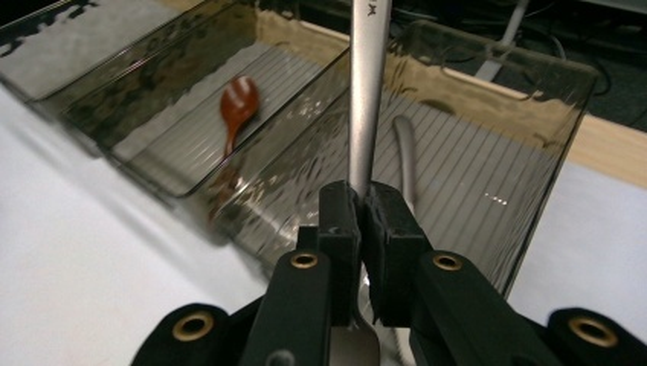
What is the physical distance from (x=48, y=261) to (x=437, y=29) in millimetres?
389

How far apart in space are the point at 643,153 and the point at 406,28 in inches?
9.34

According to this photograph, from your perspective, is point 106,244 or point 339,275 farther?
point 106,244

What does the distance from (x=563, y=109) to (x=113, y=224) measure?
39.8 centimetres

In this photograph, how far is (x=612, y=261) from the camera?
0.24 meters

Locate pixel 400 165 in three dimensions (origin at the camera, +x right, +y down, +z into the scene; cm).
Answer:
(7.1, -1.7, 29.9)

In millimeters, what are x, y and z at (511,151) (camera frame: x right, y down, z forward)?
(174, -30, 302)

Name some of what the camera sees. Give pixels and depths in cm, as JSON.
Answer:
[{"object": "silver metal fork", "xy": [368, 90], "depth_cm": 8.9}]

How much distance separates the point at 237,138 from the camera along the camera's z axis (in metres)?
0.34

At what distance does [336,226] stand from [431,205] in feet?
0.70

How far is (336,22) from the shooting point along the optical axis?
36.0 centimetres

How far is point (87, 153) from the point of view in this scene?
0.34 m

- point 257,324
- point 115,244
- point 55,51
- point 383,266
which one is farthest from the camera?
point 55,51

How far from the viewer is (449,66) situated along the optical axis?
315 millimetres

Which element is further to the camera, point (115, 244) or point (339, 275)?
point (115, 244)

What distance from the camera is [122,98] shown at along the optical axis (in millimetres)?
320

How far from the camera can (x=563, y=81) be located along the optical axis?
0.26 metres

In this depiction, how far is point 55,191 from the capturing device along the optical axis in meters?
0.31
